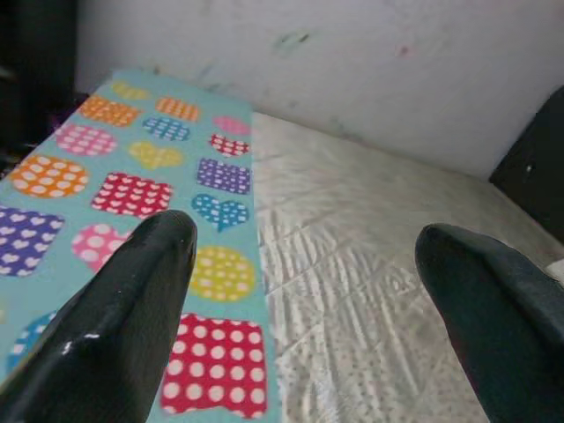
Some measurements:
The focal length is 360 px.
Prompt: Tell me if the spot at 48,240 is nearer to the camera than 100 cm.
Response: yep

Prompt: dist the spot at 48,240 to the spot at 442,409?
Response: 65.7 cm

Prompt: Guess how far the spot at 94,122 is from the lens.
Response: 87.0 cm

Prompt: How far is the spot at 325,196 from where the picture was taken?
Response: 99.4 cm

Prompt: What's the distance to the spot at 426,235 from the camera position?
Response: 10.0 cm

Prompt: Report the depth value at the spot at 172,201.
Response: 73.7 cm

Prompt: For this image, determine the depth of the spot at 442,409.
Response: 54.6 cm

